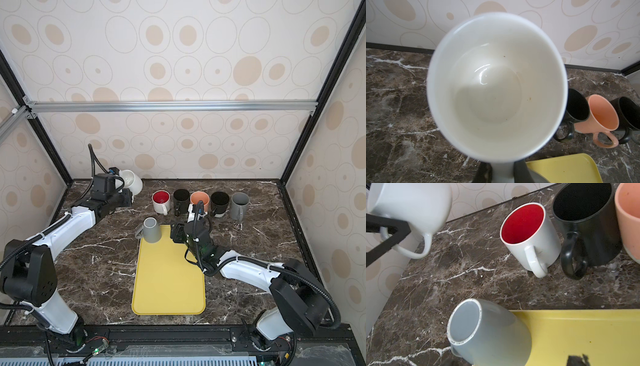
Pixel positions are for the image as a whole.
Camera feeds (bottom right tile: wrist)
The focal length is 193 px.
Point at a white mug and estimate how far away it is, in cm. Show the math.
Position in the image: (410, 197)
Endpoints: (370, 188), (442, 225)
Size in pixels = √((442 - 370)² + (225 - 188)²) = 81 px
Actual size ≈ 10.7 cm
Depth = focal length · actual size / size in pixels = 193 · 10.7 / 81 = 25.5 cm
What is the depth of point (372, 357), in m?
0.46
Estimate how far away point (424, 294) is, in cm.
49.6
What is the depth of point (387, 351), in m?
0.45
